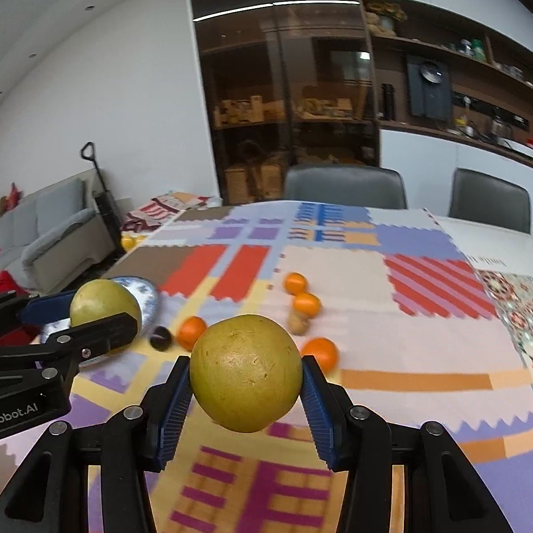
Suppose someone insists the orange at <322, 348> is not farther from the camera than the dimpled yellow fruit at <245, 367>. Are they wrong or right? Wrong
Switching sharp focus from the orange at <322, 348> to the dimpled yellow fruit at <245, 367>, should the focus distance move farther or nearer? Nearer
